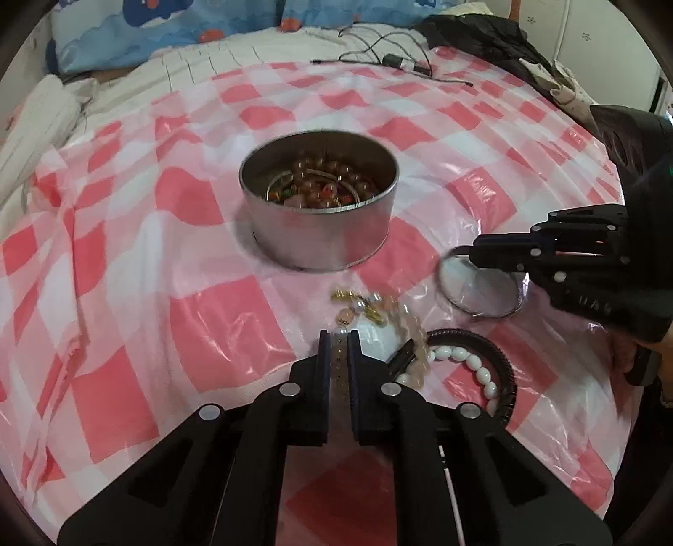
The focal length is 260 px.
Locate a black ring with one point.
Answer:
(504, 360)

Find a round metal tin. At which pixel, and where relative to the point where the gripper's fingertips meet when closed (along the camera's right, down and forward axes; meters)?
[319,219], offset (-0.007, -0.061, -0.010)

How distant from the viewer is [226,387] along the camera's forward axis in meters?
0.101

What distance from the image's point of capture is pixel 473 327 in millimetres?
132

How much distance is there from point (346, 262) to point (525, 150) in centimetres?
28.2

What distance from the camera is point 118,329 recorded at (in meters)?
0.105

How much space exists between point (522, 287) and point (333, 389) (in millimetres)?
141

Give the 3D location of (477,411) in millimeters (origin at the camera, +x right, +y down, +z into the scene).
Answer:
(44, 43, 63)

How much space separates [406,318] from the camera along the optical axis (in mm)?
137

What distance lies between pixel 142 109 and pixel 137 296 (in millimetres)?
360

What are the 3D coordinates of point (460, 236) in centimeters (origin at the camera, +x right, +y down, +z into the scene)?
(8.9, -2.6, 16.6)

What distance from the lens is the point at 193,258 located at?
135 millimetres

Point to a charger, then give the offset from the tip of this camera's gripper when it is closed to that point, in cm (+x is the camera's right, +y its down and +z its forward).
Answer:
(390,60), offset (13.9, -56.1, 33.8)

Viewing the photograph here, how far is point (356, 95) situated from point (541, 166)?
10.07 inches

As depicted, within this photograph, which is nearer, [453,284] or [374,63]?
[453,284]

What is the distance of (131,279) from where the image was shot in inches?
4.40

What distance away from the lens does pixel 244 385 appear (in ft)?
0.349

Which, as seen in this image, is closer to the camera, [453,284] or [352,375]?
[352,375]

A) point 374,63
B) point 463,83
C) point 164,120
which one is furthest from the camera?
point 374,63

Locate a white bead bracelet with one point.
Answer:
(470, 365)

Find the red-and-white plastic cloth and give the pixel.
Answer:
(168, 315)

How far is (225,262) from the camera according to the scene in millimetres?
144
